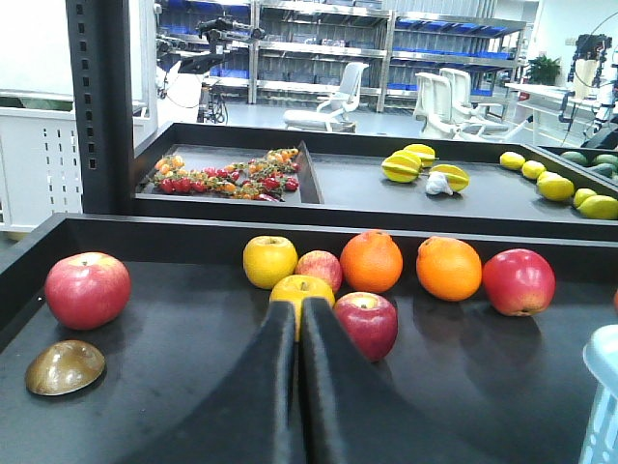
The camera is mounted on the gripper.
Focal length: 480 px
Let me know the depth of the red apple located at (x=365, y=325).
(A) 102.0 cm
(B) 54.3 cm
B

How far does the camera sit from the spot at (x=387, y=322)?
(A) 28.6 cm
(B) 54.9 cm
B

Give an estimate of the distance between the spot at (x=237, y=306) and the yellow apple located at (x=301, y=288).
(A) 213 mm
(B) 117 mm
B

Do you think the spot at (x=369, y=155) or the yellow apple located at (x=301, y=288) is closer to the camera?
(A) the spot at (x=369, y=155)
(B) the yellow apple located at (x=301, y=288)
B

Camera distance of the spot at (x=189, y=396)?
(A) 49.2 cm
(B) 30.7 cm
A

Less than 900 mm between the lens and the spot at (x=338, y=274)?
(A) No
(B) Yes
B

